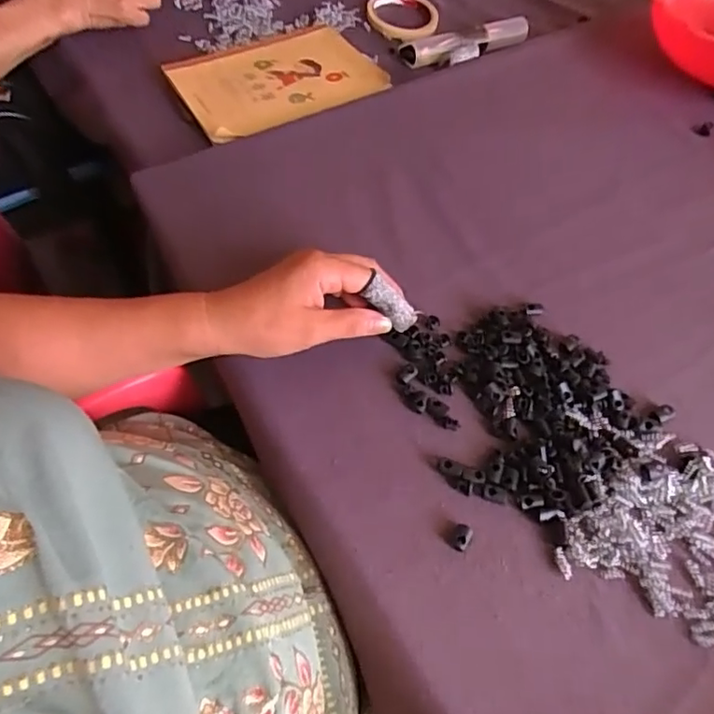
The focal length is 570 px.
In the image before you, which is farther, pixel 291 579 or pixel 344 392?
pixel 344 392

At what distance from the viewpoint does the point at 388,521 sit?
1.184 ft

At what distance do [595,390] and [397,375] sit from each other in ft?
0.464

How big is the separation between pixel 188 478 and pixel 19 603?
140 millimetres

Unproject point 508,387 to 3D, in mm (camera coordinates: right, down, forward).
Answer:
(107, 21, 411)

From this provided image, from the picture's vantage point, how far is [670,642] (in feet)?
1.134

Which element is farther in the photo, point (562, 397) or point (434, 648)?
point (562, 397)

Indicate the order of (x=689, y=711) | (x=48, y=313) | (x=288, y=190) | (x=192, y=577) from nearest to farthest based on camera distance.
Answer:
(x=192, y=577), (x=689, y=711), (x=48, y=313), (x=288, y=190)

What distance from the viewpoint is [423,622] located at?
1.113ft

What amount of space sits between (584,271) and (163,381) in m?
0.371

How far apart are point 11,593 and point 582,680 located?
301 millimetres

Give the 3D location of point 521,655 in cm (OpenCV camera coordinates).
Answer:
(9.4, 17.1, 33.7)

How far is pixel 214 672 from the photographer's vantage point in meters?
0.261

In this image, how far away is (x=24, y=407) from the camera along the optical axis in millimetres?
243

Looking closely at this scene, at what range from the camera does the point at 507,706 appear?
0.322 metres

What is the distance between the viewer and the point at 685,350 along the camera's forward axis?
46.8 centimetres

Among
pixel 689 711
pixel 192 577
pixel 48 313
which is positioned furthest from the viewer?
pixel 48 313

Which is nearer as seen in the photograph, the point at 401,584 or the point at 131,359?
the point at 401,584

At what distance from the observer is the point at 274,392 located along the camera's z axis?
1.311 feet

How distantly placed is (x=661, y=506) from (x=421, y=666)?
0.611 ft

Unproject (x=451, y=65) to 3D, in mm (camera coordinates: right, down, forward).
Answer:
(110, -341, 662)

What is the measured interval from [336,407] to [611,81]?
0.509 m

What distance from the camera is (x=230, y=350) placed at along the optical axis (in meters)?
0.383
